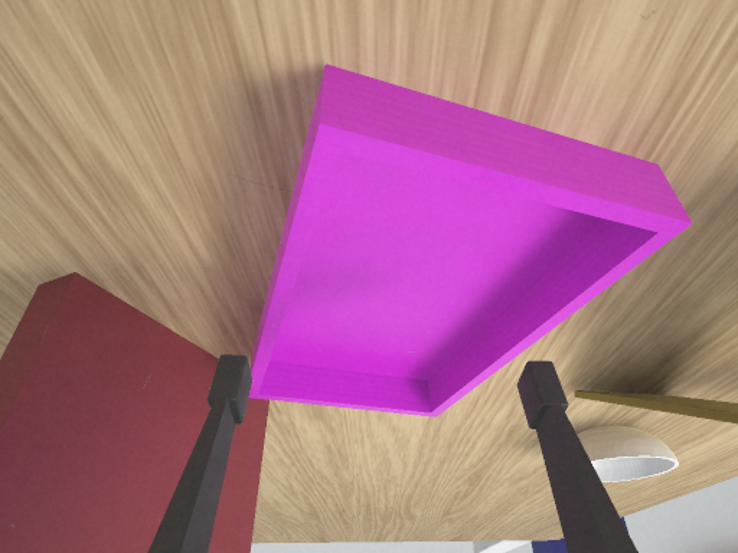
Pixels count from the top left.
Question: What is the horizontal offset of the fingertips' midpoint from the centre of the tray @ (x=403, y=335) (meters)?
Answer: 0.038 m.

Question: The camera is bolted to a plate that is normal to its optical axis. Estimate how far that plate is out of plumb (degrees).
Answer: 36 deg.

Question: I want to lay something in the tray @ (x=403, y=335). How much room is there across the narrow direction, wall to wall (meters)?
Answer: 0.106 m.

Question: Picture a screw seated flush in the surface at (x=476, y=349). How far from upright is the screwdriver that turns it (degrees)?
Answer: 89 deg.

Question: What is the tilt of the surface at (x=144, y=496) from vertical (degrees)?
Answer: 0 deg.

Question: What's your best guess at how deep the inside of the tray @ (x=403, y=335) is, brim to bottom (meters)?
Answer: 0.021 m.

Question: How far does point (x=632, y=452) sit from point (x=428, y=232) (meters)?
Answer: 0.297 m.

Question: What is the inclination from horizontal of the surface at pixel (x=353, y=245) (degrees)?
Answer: 0 deg.

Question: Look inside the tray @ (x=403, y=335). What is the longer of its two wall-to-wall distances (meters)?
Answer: 0.177 m.

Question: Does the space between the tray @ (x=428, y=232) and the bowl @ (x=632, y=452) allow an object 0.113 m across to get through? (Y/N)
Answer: Y.

